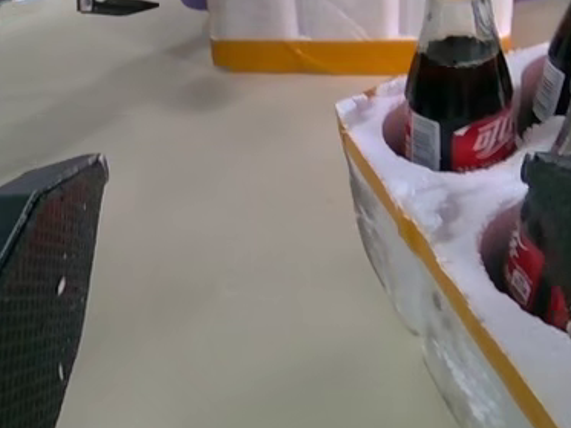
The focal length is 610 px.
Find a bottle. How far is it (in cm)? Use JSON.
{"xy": [458, 81], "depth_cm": 23.8}
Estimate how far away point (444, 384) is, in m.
0.26
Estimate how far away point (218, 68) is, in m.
0.55
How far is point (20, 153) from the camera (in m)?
0.51
